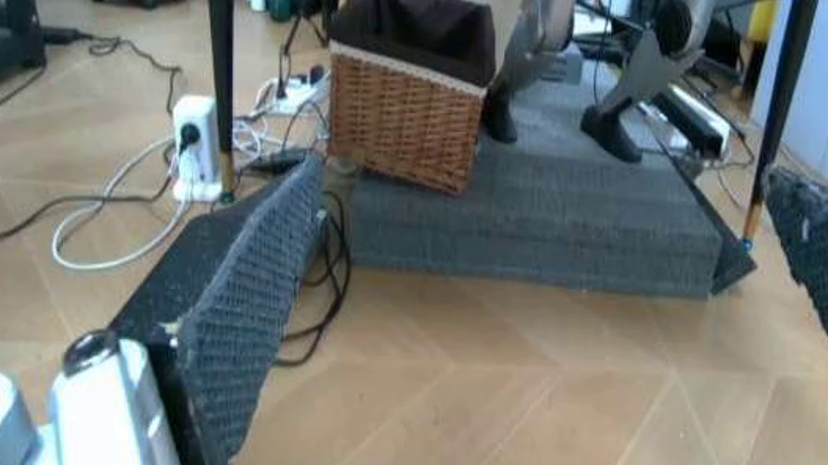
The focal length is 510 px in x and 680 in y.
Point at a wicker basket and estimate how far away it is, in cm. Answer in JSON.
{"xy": [406, 120], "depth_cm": 99.0}
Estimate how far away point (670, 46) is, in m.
1.120
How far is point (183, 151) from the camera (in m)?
1.080
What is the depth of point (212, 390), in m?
0.074
